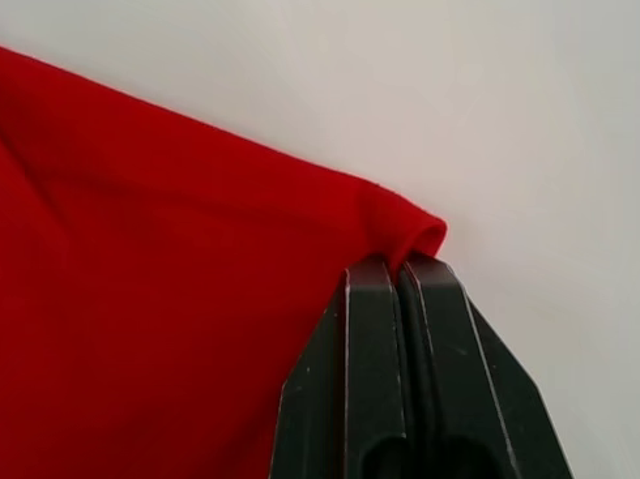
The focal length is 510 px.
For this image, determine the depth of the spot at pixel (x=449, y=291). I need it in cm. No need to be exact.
7
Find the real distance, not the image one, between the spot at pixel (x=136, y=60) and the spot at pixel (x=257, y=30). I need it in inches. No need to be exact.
1
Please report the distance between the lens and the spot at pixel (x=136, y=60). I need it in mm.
117
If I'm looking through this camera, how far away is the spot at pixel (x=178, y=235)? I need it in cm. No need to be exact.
11
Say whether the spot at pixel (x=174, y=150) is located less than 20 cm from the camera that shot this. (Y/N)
Y
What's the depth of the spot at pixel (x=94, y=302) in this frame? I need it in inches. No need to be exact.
4
